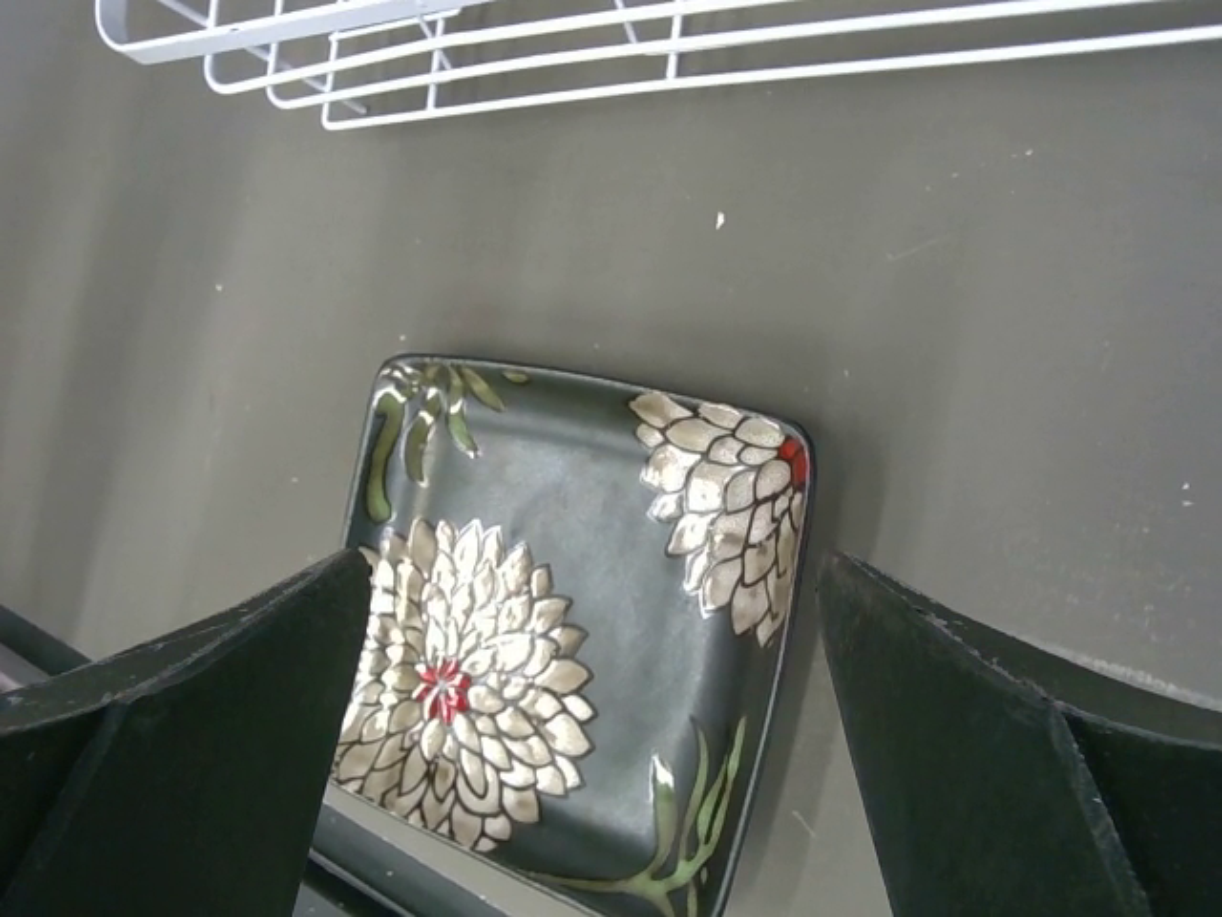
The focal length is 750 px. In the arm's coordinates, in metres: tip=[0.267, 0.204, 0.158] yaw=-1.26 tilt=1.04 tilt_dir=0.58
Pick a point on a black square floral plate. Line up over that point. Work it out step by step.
Black square floral plate: pixel (579, 539)
Going straight down, the gripper lands at: (742, 559)
Offset right in the image ≈ -0.071 m
Offset up in the image ≈ 0.007 m
Image right, in the arm's axes = (cos(yaw), sin(yaw)) = (cos(-1.26), sin(-1.26)) = (0.306, -0.952)
Image up, in the arm's axes = (-sin(yaw), cos(yaw)) = (0.952, 0.306)
Move = offset right × image right + offset up × image up = -0.071 × (0.306, -0.952) + 0.007 × (0.952, 0.306) = (-0.015, 0.070) m
Target = tip + move = (0.267, 0.204) + (-0.015, 0.070) = (0.252, 0.274) m
Length of the move = √((-0.015)² + 0.070²) = 0.072 m
Already lined up (within 0.02 m)? 0.072 ≥ 0.02, so no
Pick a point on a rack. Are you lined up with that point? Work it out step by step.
Rack: pixel (367, 62)
Going straight down, the gripper lands at: (742, 559)
Offset right in the image ≈ -0.167 m
Offset up in the image ≈ 0.225 m
Image right, in the arm's axes = (cos(yaw), sin(yaw)) = (cos(-1.26), sin(-1.26)) = (0.306, -0.952)
Image up, in the arm's axes = (-sin(yaw), cos(yaw)) = (0.952, 0.306)
Move = offset right × image right + offset up × image up = -0.167 × (0.306, -0.952) + 0.225 × (0.952, 0.306) = (0.163, 0.228) m
Target = tip + move = (0.267, 0.204) + (0.163, 0.228) = (0.430, 0.432) m
Length of the move = √(0.163² + 0.228²) = 0.280 m
Lined up (within 0.02 m)? 0.280 ≥ 0.02, so no
